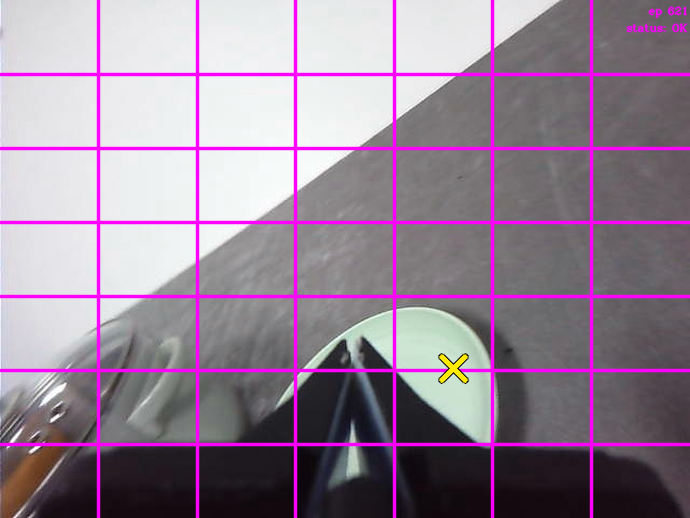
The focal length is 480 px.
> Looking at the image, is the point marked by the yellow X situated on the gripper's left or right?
Right.
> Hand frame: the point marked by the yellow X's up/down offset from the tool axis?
Down: 11.7cm.
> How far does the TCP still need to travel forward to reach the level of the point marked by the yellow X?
Approx. 16.5cm.
